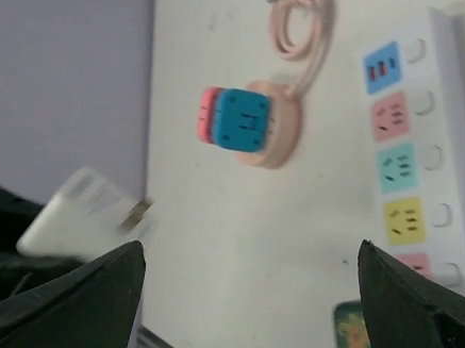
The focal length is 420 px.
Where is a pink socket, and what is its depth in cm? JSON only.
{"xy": [209, 99], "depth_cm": 46.5}
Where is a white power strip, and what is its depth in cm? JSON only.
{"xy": [429, 189], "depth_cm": 30.1}
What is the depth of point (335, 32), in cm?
42.8
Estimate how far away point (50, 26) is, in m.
0.740
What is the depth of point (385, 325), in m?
0.112
